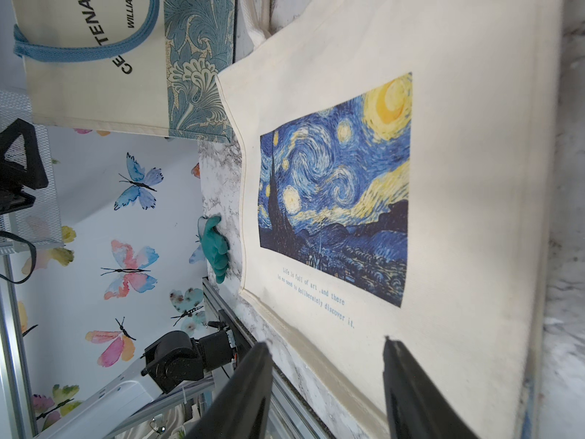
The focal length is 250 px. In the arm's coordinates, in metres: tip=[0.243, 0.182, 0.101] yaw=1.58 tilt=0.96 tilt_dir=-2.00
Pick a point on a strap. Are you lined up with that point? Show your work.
Strap: pixel (47, 53)
Spot straight below the gripper: (441, 296)
Gap right in the image ≈ -0.337 m
Gap up in the image ≈ 0.196 m
Image right, in the arm's axes = (cos(yaw), sin(yaw)) = (cos(1.58), sin(1.58)) = (-0.009, 1.000)
Image up, in the arm's axes = (-sin(yaw), cos(yaw)) = (-1.000, -0.009)
Move = gap right × image right + gap up × image up = -0.337 × (-0.009, 1.000) + 0.196 × (-1.000, -0.009) = (-0.193, -0.339) m
Target = tip + move = (0.243, 0.182) + (-0.193, -0.339) = (0.050, -0.157) m
Distance to move = √((-0.193)² + (-0.339)²) = 0.390 m
Lined up (within 0.02 m)? 0.390 ≥ 0.02, so no
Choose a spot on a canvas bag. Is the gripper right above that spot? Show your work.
Canvas bag: pixel (471, 53)
Spot straight below the gripper: (441, 296)
Gap right in the image ≈ 0.011 m
Gap up in the image ≈ 0.125 m
Image right, in the arm's axes = (cos(yaw), sin(yaw)) = (cos(1.58), sin(1.58)) = (-0.009, 1.000)
Image up, in the arm's axes = (-sin(yaw), cos(yaw)) = (-1.000, -0.009)
Move = gap right × image right + gap up × image up = 0.011 × (-0.009, 1.000) + 0.125 × (-1.000, -0.009) = (-0.125, 0.010) m
Target = tip + move = (0.243, 0.182) + (-0.125, 0.010) = (0.118, 0.192) m
Distance to move = √((-0.125)² + 0.010²) = 0.125 m
Lined up (within 0.02 m)? 0.125 ≥ 0.02, so no
